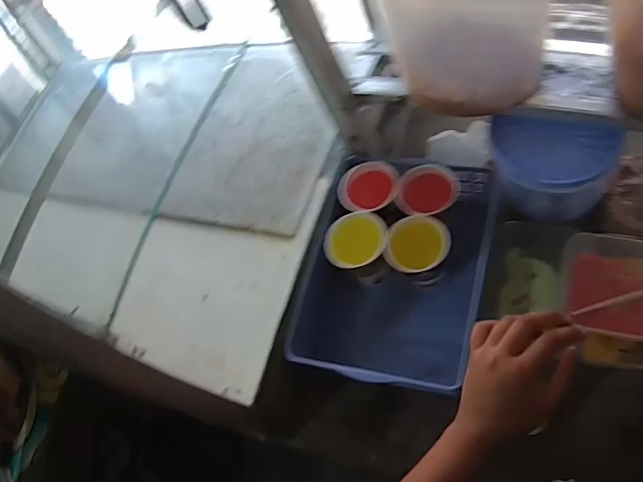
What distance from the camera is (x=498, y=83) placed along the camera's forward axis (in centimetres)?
54.4

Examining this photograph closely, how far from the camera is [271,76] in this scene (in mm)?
857

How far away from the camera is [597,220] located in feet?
2.011

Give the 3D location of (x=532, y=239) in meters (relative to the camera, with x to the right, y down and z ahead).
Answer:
(0.290, -0.001, 0.673)

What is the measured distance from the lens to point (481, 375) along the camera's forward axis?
16.88 inches

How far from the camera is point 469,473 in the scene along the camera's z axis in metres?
0.416

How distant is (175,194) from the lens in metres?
0.784

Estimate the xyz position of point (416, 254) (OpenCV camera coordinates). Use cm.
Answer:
(11.4, 1.6, 61.6)

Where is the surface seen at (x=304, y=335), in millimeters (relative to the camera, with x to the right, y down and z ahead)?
(-23, 114, 631)

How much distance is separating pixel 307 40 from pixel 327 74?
59 mm

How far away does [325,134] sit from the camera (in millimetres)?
724

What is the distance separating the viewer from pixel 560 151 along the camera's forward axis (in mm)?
520

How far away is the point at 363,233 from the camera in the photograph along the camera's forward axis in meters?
0.643
